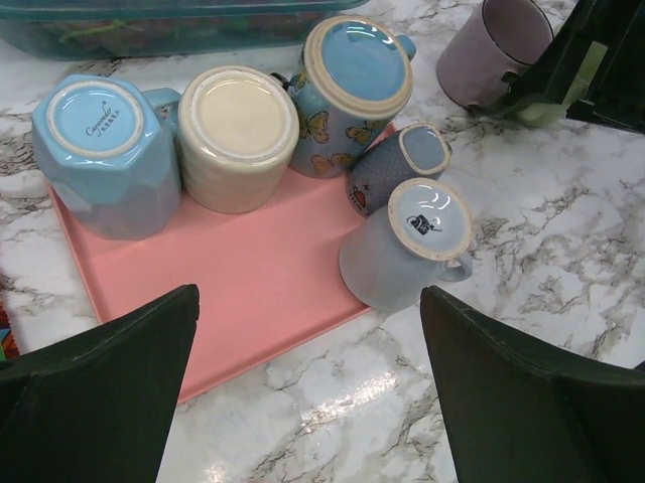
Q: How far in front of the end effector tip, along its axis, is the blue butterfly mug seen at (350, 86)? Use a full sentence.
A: Along the gripper's pointing direction, the blue butterfly mug seen at (350, 86) lies ahead of the fingertips by 17.4 centimetres.
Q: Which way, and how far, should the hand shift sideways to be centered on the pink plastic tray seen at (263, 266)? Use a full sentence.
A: Compared with the fingertips, the pink plastic tray sits off to the side by 4.6 centimetres to the left.
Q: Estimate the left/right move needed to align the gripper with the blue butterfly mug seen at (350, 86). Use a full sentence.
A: Compared with the fingertips, the blue butterfly mug seen at (350, 86) sits off to the side by 2.3 centimetres to the right.
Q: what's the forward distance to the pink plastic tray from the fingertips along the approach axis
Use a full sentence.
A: Projected onto the approach axis, the distance from the fingertips to the pink plastic tray comes to 12.2 centimetres.
